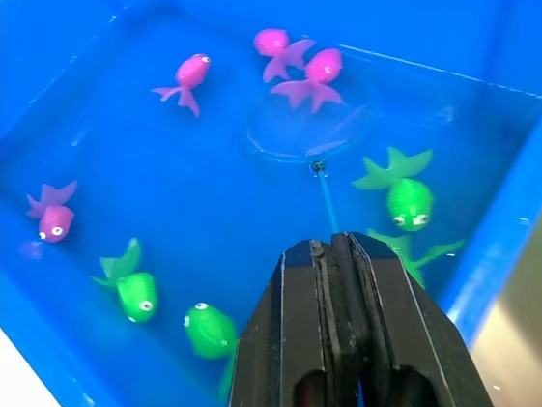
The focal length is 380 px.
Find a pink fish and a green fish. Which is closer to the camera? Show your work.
Pink fish: at (271, 42), depth ≈ 20.6 cm
Green fish: at (136, 288), depth ≈ 16.0 cm
Compare the depths: 16.0 < 20.6
Answer: green fish
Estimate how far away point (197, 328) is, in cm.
14.7
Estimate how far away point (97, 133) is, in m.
0.231
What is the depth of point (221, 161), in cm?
19.9
